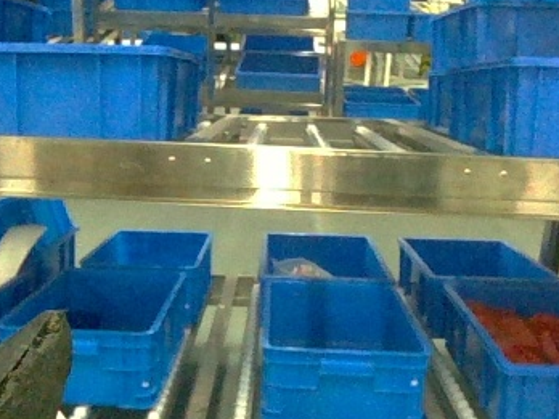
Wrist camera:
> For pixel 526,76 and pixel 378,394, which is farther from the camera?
Pixel 378,394
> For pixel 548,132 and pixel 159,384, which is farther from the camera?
Pixel 159,384
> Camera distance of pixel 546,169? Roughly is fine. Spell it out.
Nine hundred ninety-eight millimetres
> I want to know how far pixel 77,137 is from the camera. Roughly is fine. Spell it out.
One thousand nineteen millimetres
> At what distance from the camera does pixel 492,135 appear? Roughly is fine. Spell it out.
One thousand one hundred seventeen millimetres
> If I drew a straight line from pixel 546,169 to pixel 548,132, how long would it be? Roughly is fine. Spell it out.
Eighty-three millimetres
